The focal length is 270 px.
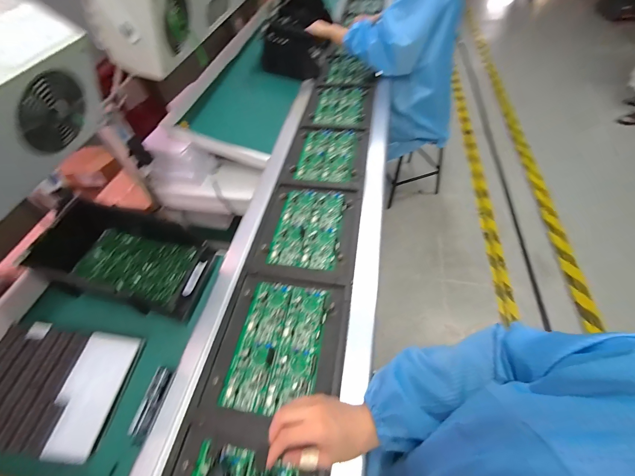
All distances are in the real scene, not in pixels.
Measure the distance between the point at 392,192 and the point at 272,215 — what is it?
3.407ft

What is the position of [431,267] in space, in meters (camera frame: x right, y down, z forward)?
(0.595, 0.155, 1.408)

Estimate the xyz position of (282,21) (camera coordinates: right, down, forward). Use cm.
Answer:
(-15.0, -92.3, 114.8)

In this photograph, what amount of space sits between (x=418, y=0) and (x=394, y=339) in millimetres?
1245

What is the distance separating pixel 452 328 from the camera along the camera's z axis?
48.26 inches

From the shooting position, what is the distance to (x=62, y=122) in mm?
385

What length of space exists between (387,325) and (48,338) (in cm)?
108.8

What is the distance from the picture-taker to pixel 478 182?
1.664 metres

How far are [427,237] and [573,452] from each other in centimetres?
136.7

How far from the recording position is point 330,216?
0.652 metres

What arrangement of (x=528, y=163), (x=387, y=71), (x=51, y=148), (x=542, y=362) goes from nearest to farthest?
1. (x=542, y=362)
2. (x=51, y=148)
3. (x=387, y=71)
4. (x=528, y=163)

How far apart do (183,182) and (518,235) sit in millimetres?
1626

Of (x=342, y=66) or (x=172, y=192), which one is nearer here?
(x=172, y=192)

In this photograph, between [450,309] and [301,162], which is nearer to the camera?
[301,162]

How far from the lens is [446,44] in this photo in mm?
1016

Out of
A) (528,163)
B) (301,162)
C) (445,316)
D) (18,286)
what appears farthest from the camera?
(528,163)

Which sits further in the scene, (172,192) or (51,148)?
(172,192)

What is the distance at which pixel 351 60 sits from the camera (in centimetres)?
109.2

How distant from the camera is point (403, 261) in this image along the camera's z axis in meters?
1.472

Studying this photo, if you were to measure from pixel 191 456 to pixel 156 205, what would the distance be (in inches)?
30.63

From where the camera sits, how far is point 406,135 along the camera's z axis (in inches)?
49.34

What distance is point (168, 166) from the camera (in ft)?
2.820

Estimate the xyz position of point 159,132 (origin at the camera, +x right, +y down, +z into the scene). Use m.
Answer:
(-0.472, -0.315, 0.803)
